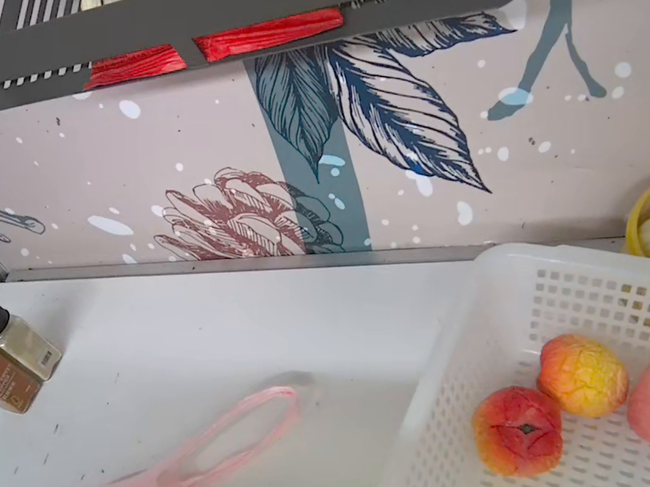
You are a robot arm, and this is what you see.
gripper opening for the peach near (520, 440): 0.065 meters
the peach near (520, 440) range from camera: 0.408 meters
